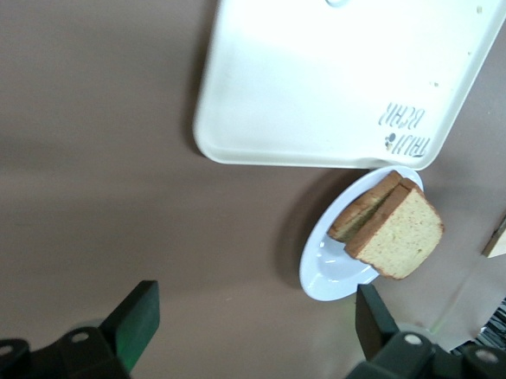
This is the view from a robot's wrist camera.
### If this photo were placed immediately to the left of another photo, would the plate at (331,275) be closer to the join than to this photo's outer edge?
Yes

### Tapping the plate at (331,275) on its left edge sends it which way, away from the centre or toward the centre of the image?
Away from the centre

